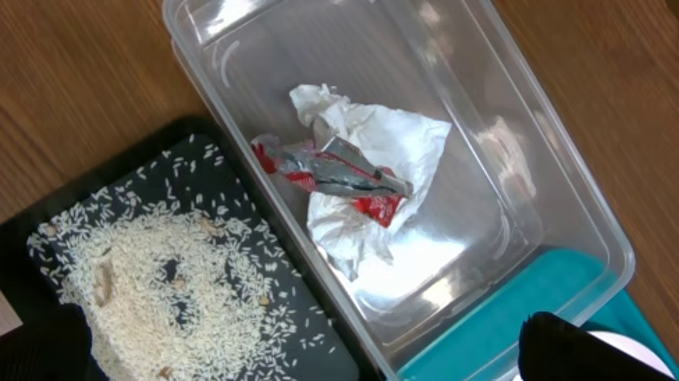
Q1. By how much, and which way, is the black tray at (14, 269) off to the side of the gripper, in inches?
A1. left: 8.7 inches

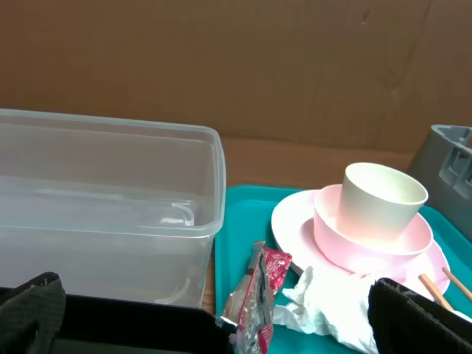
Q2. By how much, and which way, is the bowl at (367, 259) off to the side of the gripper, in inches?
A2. right: 5.5 inches

